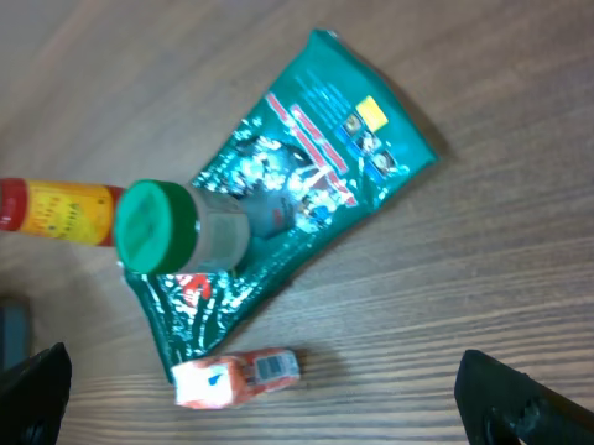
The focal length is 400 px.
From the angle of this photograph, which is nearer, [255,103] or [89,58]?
[255,103]

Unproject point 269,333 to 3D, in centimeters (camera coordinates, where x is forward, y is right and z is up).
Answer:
(31.1, -2.2, -8.6)

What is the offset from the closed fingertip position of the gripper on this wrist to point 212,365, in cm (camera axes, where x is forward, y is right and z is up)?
(15.2, -4.5, -5.4)

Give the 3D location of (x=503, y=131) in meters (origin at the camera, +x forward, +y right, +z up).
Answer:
(0.239, 0.117, 0.052)

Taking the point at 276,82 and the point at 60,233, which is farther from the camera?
the point at 60,233

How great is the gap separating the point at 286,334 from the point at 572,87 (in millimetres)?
233

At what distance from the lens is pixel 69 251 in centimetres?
48.3

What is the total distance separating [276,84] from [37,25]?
1.552ft

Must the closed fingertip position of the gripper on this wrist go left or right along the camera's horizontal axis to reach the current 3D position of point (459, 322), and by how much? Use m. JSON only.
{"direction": "right", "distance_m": 0.102}

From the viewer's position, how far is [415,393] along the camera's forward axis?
0.250 metres

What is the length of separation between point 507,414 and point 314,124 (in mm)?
233

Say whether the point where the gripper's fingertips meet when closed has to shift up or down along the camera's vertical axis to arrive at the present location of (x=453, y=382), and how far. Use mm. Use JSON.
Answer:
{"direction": "down", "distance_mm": 58}

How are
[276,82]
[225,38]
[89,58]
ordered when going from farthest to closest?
[89,58], [225,38], [276,82]

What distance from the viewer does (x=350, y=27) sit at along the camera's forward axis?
0.977ft

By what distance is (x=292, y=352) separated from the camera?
0.291m

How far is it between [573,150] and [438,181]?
0.222ft

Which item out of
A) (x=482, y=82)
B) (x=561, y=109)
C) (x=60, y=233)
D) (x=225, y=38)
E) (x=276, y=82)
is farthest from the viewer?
(x=225, y=38)

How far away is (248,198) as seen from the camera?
1.042ft

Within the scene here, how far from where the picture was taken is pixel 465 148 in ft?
0.815

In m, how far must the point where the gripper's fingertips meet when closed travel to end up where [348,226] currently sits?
0.186

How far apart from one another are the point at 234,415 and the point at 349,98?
0.853 ft

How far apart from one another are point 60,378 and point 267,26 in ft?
1.072

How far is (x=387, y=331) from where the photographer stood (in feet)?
0.861

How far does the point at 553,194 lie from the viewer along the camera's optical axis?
223 mm

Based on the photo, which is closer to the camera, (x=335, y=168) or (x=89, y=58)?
(x=335, y=168)

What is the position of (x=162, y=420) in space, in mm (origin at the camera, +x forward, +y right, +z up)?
(365, -126, -186)

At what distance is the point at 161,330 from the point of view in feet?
1.171
